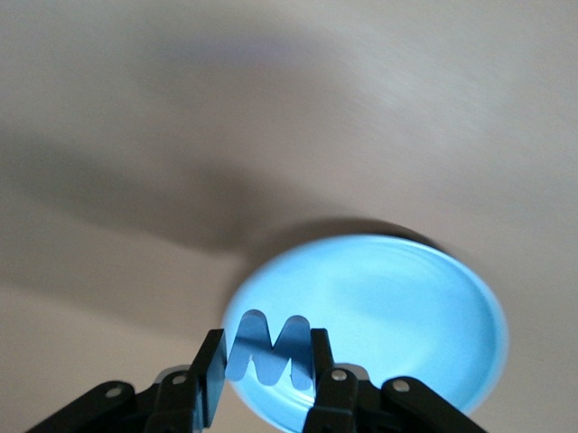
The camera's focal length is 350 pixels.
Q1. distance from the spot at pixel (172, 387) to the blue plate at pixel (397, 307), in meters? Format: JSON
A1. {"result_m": 0.188}

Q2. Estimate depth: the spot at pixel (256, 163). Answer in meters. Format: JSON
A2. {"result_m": 0.225}

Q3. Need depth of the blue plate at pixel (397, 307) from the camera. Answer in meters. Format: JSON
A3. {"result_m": 0.258}

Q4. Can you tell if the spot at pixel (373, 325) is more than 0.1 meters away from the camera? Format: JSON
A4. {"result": true}

